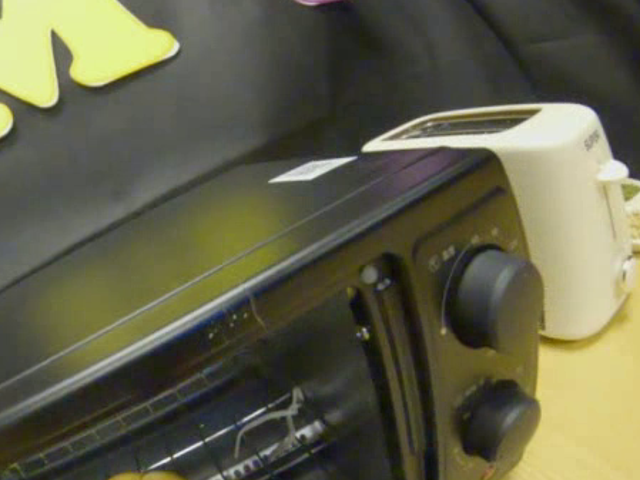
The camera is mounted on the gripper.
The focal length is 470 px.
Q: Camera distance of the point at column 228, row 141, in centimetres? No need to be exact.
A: 52 cm
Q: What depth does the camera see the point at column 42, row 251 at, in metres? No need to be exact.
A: 0.42 m
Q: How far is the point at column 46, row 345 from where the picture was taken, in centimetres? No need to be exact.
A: 12 cm
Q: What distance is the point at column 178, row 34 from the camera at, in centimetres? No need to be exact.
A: 53 cm
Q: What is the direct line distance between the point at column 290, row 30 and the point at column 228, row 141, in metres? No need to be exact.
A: 0.23 m
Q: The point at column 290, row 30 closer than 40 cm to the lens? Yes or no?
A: no
